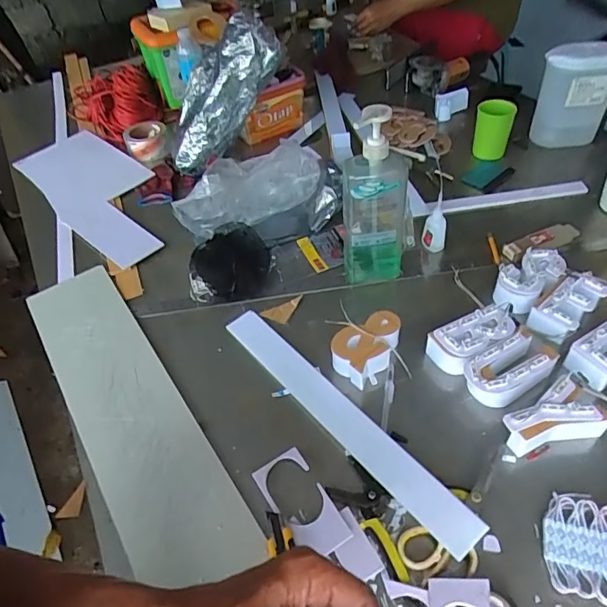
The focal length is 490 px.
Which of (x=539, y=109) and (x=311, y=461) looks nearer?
(x=311, y=461)

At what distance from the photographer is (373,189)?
2.250 feet

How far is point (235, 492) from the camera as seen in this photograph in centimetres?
56.7

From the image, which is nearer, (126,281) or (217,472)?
(217,472)

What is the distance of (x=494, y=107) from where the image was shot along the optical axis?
0.971m

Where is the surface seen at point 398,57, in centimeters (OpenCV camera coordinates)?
(29.4, -75.9, 150.2)

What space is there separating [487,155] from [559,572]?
82.7cm

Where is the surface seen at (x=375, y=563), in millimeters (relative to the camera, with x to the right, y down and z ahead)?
(77, 278, 521)

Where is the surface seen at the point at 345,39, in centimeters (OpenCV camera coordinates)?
(13.4, -83.6, 153.9)

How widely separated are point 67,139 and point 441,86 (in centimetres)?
95.0

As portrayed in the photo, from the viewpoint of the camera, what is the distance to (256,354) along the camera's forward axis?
731 millimetres

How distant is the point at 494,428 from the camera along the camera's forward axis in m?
0.614

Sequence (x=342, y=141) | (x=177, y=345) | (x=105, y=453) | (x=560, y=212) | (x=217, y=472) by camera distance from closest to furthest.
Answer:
(x=217, y=472), (x=105, y=453), (x=177, y=345), (x=560, y=212), (x=342, y=141)

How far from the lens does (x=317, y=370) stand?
2.292 ft

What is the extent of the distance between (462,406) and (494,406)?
1.60 inches

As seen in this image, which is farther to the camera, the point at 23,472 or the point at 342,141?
the point at 23,472

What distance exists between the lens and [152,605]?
0.301 metres

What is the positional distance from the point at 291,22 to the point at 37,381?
5.075ft

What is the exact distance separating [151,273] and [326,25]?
1.069 meters

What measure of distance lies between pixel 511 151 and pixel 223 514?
99.8cm

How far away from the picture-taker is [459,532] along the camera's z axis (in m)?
0.521

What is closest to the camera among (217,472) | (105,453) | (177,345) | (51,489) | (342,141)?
(217,472)

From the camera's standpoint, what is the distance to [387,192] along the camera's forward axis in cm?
68.9
